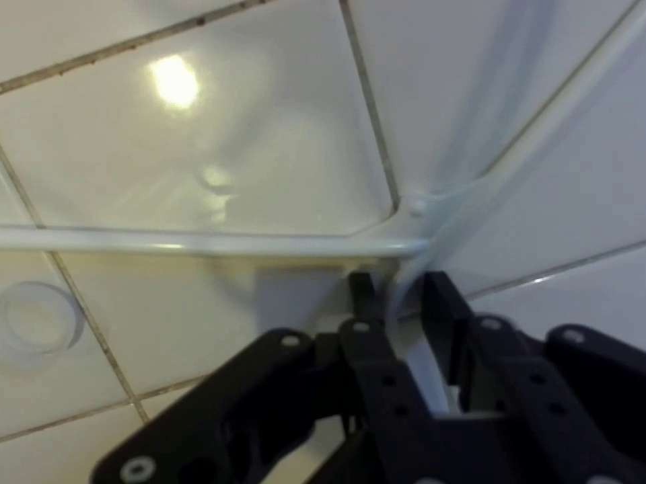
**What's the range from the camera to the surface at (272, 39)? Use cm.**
14.0

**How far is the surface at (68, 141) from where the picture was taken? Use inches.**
5.7

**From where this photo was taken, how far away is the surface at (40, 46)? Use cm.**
13.6

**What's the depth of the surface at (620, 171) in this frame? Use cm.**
16.0

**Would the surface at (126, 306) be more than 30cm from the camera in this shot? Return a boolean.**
False

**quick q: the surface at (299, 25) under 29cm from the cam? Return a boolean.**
True

